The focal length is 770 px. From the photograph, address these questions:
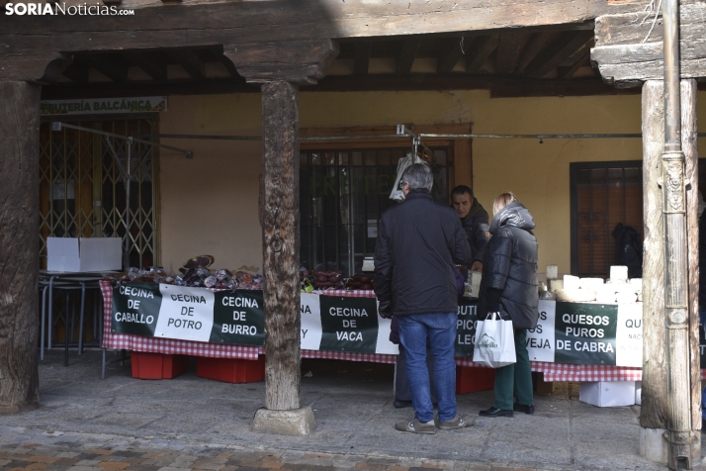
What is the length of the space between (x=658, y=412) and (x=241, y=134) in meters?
5.61

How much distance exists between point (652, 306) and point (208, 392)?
395cm

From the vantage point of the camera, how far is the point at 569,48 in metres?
7.03

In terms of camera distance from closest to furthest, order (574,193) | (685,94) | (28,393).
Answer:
(685,94) < (28,393) < (574,193)

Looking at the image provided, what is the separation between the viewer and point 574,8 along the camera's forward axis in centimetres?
530

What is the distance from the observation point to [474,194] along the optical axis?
8.52m

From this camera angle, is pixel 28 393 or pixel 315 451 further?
pixel 28 393

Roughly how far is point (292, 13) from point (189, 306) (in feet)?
9.69

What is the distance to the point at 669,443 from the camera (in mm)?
4926

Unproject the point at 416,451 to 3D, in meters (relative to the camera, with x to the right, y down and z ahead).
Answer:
(0.44, 1.47, 5.24)

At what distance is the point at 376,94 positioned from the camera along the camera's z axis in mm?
8672

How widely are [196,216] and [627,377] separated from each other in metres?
5.11

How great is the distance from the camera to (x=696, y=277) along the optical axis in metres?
5.05

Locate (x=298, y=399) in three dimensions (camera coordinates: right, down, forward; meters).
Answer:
(-0.41, 1.22, 5.73)

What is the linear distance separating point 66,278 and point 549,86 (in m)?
5.59

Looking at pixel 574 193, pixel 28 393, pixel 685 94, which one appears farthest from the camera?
pixel 574 193

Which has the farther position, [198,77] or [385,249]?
[198,77]

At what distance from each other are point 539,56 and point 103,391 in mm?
5344

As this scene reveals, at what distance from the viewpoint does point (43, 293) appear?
26.8 feet

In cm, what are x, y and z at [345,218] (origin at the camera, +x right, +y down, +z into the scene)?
(-9, -20, 884)

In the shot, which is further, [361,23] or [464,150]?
[464,150]

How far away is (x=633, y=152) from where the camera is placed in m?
8.26

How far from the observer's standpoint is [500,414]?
6.12 meters
